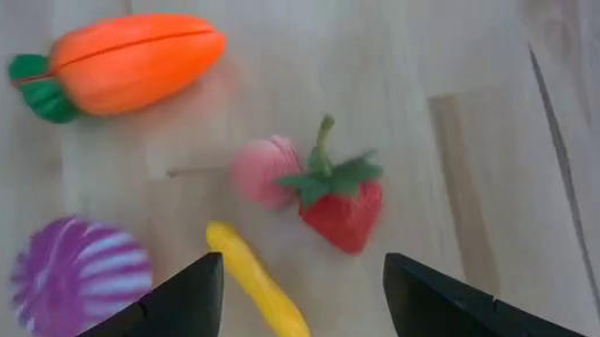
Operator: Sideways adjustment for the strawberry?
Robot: Right by 1.3 cm.
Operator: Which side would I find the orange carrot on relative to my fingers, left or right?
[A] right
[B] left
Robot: B
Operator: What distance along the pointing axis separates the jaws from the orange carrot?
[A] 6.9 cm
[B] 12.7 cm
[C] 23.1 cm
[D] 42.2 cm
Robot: A
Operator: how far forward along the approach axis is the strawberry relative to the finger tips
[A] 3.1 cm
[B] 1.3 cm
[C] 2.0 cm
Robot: A
